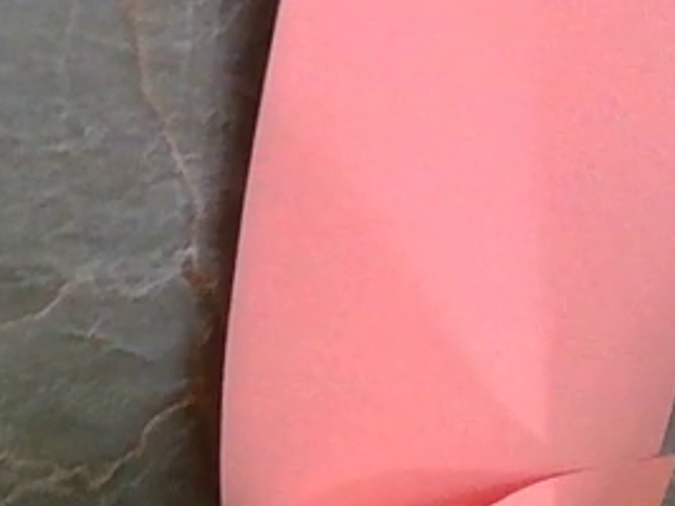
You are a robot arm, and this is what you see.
Now find how far pixel column 94, row 165 is from pixel column 385, row 239. In mm, please.

38 millimetres.

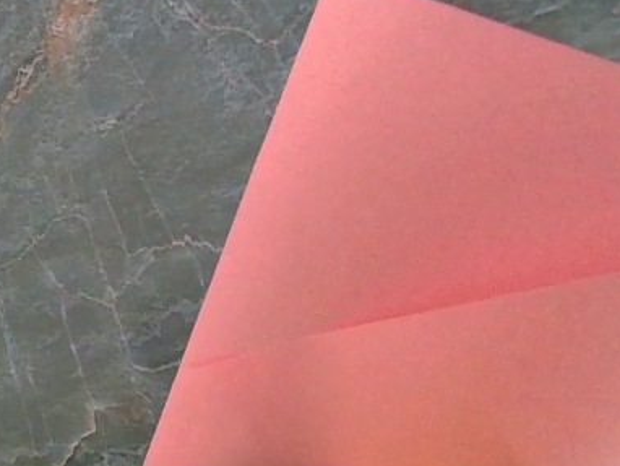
Now find how far pixel column 400, row 159 is from pixel column 94, row 421. In mm, please.

78 millimetres.

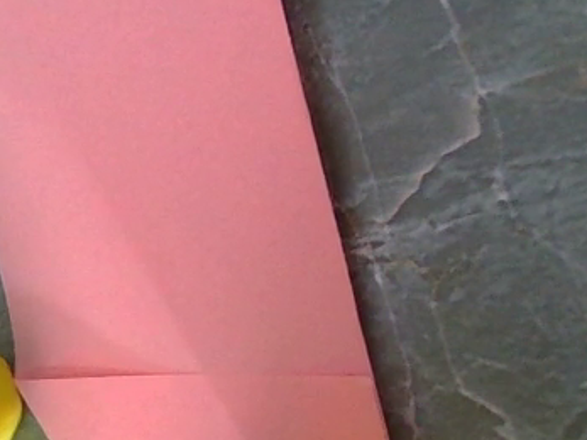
Now find how far pixel column 396, row 342 is from pixel column 112, row 325. In mm, please.

59 millimetres.

